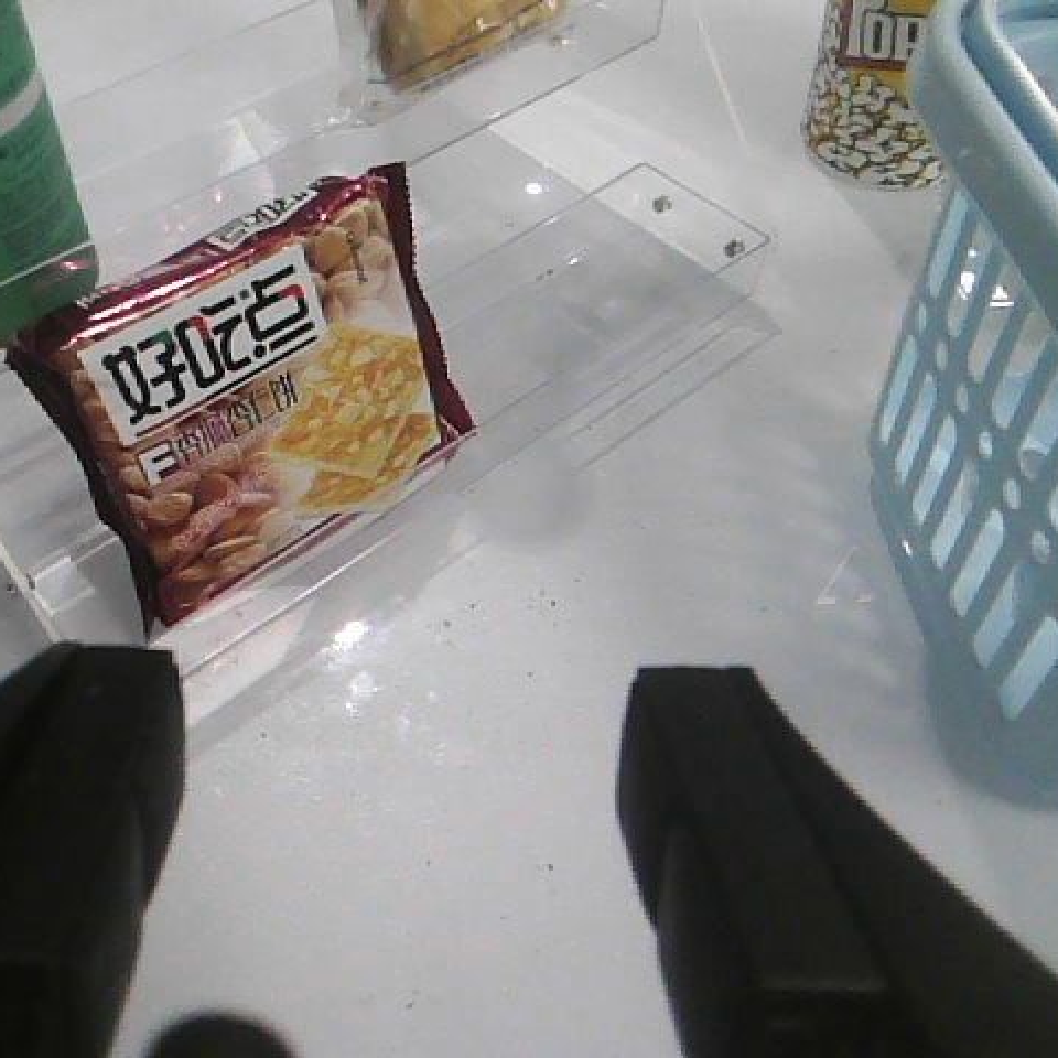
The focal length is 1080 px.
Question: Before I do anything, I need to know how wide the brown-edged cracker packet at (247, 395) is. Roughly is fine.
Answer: approx. 0.13 meters

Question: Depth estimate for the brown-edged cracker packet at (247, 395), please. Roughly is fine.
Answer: approx. 0.36 meters

